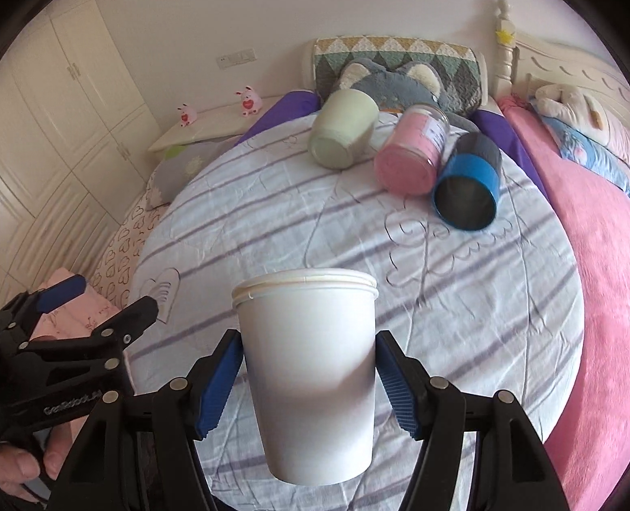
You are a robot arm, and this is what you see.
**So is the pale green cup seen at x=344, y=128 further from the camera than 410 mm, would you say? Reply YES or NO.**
NO

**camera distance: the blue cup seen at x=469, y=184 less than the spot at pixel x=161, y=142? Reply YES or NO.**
YES

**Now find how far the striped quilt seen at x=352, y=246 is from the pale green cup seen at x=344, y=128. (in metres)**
Around 0.141 m, point to point.

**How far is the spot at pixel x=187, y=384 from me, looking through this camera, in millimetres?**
Around 70 mm.

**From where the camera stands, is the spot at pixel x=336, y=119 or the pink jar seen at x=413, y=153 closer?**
the pink jar seen at x=413, y=153

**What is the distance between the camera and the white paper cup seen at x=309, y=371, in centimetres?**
The depth is 8.7 cm.

